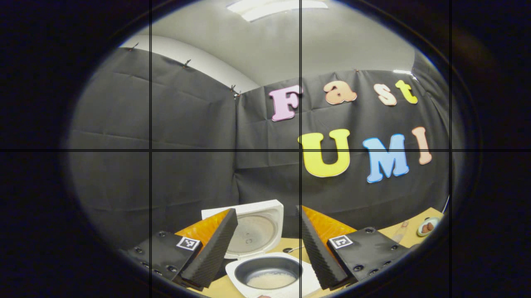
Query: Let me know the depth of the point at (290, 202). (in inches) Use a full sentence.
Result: The point at (290, 202) appears at a camera distance of 31.1 inches.
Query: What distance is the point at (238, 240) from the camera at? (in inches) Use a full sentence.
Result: The distance from the camera to the point at (238, 240) is 12.6 inches.
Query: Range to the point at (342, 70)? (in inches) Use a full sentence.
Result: Seen from the camera, the point at (342, 70) lies at a depth of 33.0 inches.
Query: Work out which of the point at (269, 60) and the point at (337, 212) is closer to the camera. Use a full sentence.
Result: Between the point at (269, 60) and the point at (337, 212), the one more in the foreground is the point at (337, 212).
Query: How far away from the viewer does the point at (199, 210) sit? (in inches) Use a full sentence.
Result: In this image, the depth of the point at (199, 210) is roughly 26.9 inches.
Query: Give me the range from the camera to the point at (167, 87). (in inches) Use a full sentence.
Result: Looking through the camera, the point at (167, 87) is about 24.7 inches away.
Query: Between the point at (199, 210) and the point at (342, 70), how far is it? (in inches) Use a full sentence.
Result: The 3D distance between the point at (342, 70) and the point at (199, 210) comes to 66.1 inches.
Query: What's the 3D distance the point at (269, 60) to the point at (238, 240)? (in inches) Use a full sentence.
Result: The vector from the point at (269, 60) to the point at (238, 240) has a length of 117.0 inches.
